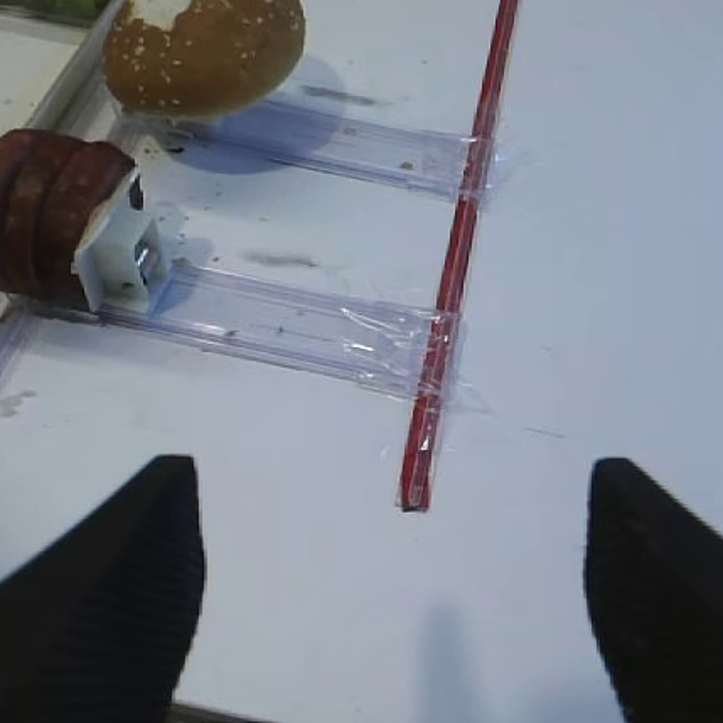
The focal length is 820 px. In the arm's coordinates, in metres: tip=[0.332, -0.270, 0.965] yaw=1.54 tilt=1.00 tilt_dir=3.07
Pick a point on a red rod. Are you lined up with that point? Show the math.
Red rod: at (415, 486)
Going straight down, the gripper lands at: (356, 714)
Offset right in the image: about 0.020 m
Offset up in the image: about 0.075 m
Image right, in the arm's axes = (cos(yaw), sin(yaw)) = (cos(1.54), sin(1.54)) = (0.031, 1.000)
Image up, in the arm's axes = (-sin(yaw), cos(yaw)) = (-1.000, 0.031)
Move = offset right * image right + offset up * image up = 0.020 * (0.031, 1.000) + 0.075 * (-1.000, 0.031) = (-0.074, 0.022) m
New position = tip + move = (0.332, -0.270) + (-0.074, 0.022) = (0.258, -0.248) m
Distance to move = sqrt((-0.074)^2 + 0.022^2) = 0.077 m
Lined up (within 0.02 m)? 0.077 >= 0.02, so no
